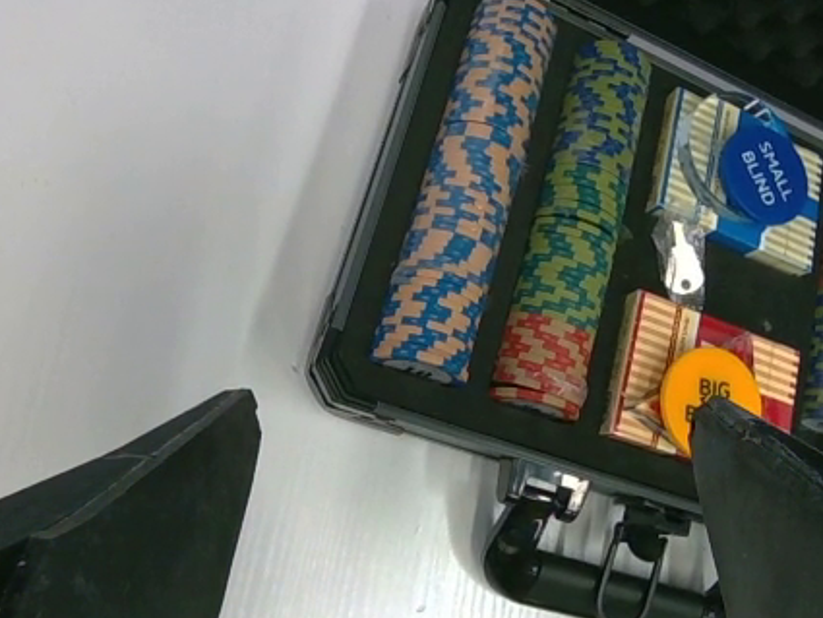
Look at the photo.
left/right shift for the blue button at x=762, y=171 - Right: 13.5 cm
the yellow round button at x=707, y=374 left/right of gripper - Right
the yellow round button at x=707, y=374 camera distance - 31.7 cm
